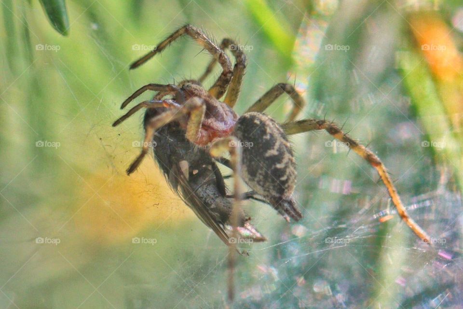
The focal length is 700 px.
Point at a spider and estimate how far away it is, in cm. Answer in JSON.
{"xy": [238, 133], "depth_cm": 5.1}
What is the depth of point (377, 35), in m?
0.056
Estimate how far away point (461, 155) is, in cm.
5.3
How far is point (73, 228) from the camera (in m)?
0.049
